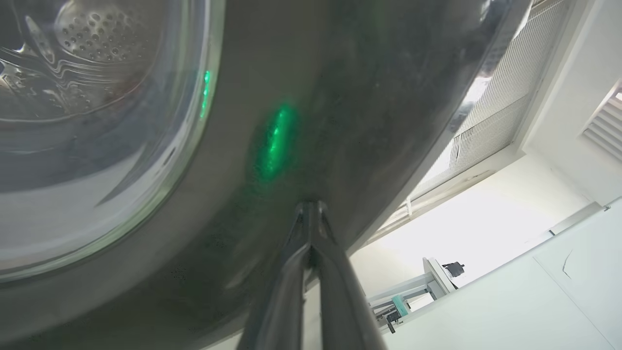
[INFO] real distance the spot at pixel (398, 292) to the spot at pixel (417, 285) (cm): 12
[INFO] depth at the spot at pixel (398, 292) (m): 1.44
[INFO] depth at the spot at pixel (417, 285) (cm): 142
